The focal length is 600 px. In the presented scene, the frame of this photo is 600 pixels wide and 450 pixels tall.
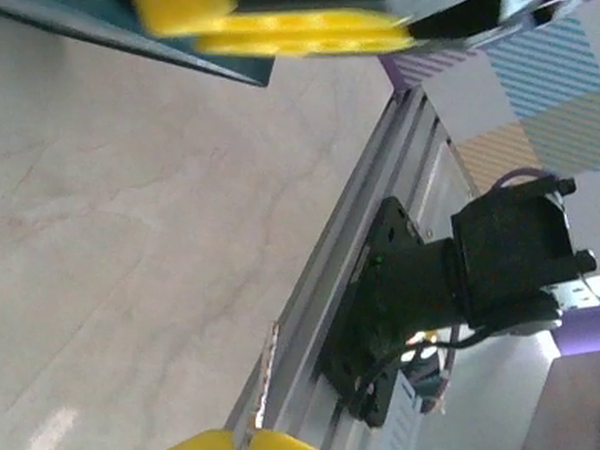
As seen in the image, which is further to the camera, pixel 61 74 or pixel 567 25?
pixel 567 25

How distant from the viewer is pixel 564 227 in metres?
0.361

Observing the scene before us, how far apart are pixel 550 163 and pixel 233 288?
1.633 ft

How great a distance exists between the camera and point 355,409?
0.389 m

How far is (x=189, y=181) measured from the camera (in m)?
0.333

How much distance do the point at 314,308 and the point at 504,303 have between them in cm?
11.6

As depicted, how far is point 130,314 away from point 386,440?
228 mm

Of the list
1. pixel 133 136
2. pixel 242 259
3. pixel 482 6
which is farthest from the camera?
pixel 242 259

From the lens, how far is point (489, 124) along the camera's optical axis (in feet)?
2.306

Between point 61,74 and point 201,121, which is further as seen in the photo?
point 201,121

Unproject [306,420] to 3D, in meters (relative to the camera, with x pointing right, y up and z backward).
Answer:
(0.004, -0.116, -0.357)

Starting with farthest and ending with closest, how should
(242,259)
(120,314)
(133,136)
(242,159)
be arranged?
(242,159) > (242,259) > (133,136) > (120,314)

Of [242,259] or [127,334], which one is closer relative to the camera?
[127,334]

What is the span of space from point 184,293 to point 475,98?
0.492 meters

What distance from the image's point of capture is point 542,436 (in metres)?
0.622

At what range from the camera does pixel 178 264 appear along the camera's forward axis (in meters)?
0.308

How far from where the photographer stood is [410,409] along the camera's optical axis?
460 mm

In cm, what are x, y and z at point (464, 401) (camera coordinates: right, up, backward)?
(14.4, -15.6, -54.3)

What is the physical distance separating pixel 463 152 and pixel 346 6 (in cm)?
64.1

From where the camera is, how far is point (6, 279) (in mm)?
227

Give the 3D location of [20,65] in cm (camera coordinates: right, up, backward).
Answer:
(-12.6, 7.3, -26.2)

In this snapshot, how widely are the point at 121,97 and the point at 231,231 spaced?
0.098 metres

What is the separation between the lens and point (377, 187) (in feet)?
1.727
